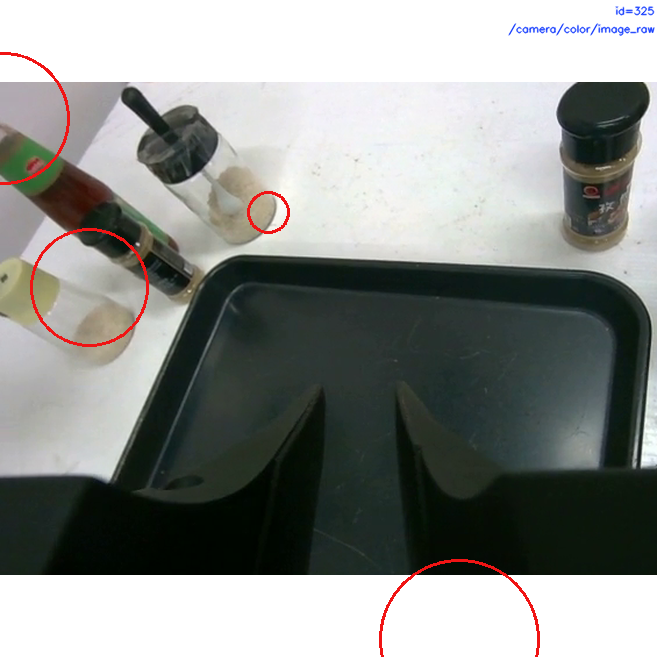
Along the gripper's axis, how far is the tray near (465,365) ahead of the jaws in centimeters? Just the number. 9.7
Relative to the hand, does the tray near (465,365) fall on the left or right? right
